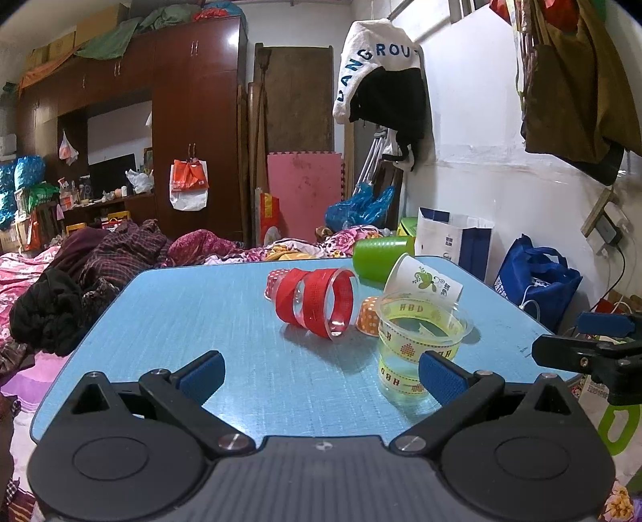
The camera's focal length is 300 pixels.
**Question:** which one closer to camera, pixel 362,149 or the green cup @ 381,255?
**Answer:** green cup @ 381,255

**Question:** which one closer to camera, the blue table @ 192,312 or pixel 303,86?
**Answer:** blue table @ 192,312

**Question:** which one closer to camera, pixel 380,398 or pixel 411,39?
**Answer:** pixel 380,398

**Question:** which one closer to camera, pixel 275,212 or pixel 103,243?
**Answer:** pixel 103,243

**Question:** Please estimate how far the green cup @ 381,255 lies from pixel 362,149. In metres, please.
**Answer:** 2.428

